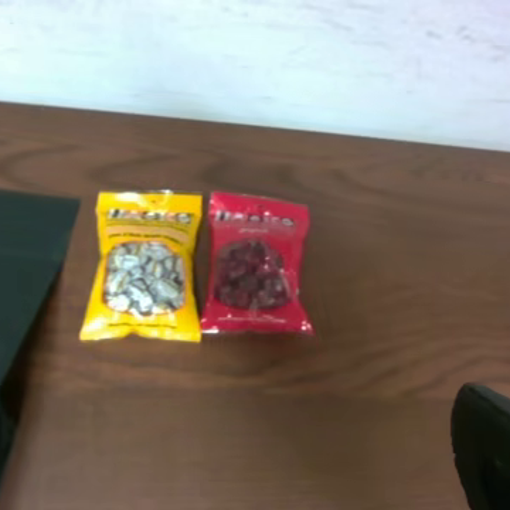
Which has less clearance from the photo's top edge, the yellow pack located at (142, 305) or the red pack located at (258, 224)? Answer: the red pack
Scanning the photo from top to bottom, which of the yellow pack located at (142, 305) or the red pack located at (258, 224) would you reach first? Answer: the red pack
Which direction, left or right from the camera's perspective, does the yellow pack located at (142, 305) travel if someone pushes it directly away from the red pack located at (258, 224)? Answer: left
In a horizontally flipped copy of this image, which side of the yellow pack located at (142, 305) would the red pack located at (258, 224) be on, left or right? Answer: left
